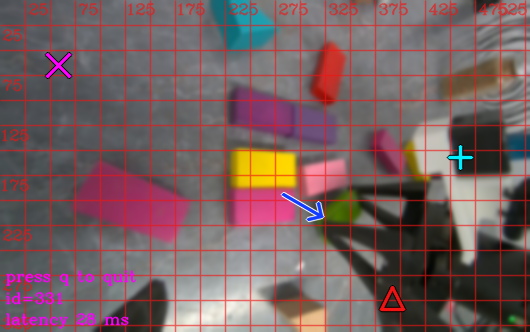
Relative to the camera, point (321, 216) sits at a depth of 0.226 meters.
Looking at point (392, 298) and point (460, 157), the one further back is point (460, 157).
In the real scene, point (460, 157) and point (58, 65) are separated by 0.254 meters, point to point.
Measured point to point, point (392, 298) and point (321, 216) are 0.144 meters apart.
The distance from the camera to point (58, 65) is 0.138 meters.
